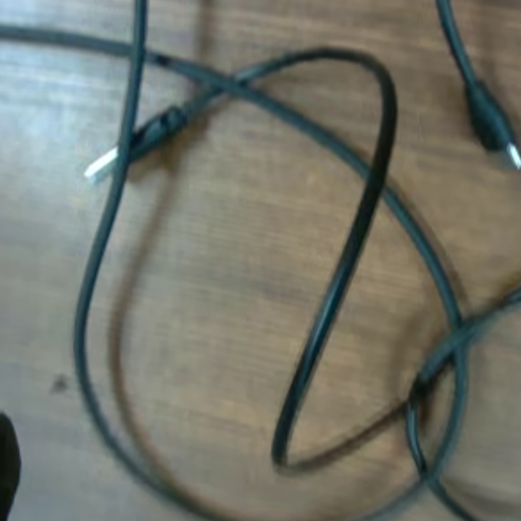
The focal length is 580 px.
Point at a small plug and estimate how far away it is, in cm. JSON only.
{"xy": [491, 125], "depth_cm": 17.3}
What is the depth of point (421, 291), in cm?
18.3
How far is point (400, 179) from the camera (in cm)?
18.0
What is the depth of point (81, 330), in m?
0.199
